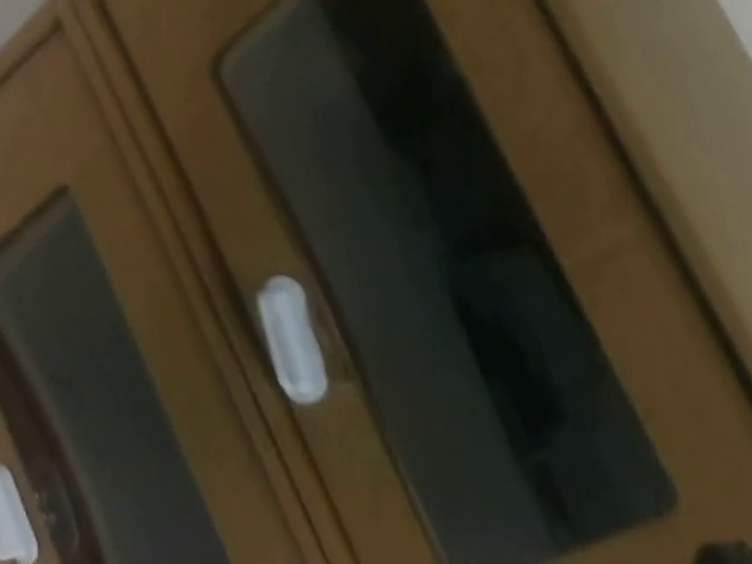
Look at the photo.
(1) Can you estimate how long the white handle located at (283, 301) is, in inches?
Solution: 1.6 inches
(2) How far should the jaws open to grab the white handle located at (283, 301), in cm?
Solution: 1.5 centimetres
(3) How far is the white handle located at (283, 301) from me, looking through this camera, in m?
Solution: 0.322 metres
